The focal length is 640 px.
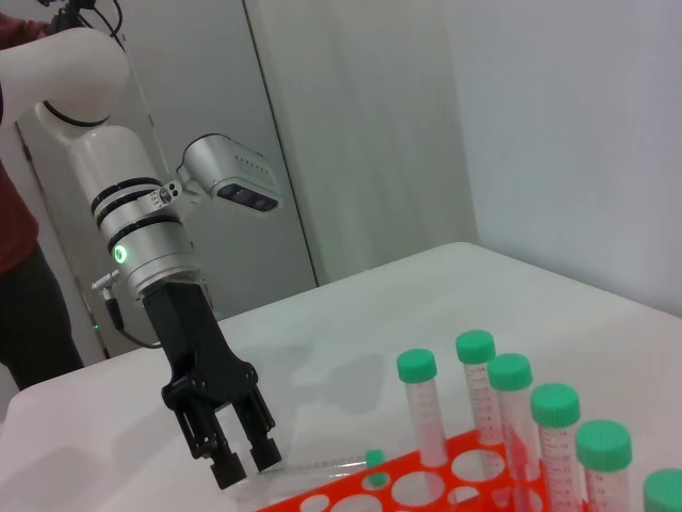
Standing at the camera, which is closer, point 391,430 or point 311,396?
point 391,430

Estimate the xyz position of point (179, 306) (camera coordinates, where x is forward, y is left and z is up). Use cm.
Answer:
(48.1, 12.6, -3.6)

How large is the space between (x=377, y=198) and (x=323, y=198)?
0.42 metres

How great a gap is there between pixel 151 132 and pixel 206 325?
5.680 ft

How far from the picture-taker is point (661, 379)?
51.2 cm

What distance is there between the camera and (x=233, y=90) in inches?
82.38

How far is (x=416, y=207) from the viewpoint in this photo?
1346 mm

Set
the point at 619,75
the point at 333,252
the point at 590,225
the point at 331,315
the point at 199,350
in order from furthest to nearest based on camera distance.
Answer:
1. the point at 333,252
2. the point at 331,315
3. the point at 590,225
4. the point at 619,75
5. the point at 199,350

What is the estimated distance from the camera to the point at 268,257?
90.09 inches

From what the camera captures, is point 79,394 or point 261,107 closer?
point 79,394

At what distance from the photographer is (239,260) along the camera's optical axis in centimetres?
227.7

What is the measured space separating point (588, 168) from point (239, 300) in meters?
1.81

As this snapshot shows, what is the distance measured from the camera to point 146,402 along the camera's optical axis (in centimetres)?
65.7

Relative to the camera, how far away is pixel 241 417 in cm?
50.6

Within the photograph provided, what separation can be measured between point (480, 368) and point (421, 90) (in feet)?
2.93

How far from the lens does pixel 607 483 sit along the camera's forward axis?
26.3 cm

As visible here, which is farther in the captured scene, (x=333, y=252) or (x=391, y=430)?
(x=333, y=252)

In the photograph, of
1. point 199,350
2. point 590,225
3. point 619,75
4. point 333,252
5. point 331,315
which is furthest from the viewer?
point 333,252

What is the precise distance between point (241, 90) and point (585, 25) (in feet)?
5.38

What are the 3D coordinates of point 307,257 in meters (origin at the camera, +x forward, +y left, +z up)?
(2.311, 0.147, 0.001)

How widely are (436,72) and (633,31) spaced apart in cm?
58.4

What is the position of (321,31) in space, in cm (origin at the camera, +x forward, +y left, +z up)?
(153.2, 6.4, 53.5)

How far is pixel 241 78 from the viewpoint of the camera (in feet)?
6.84
